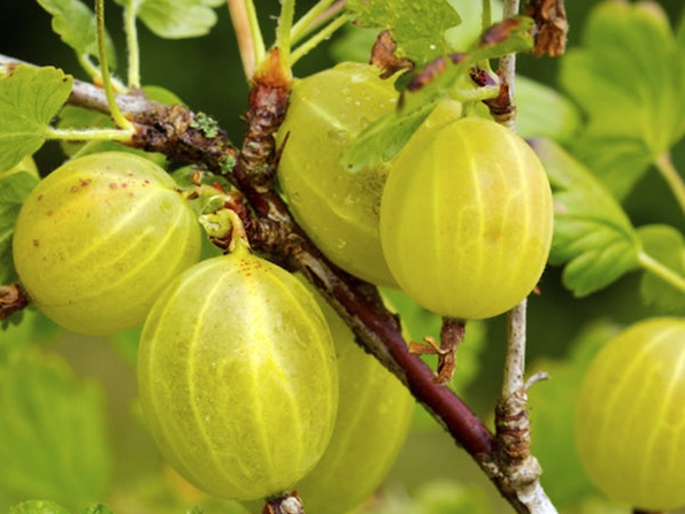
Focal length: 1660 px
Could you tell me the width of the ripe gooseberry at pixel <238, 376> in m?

0.019m

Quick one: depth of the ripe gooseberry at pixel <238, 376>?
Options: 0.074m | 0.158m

0.158m

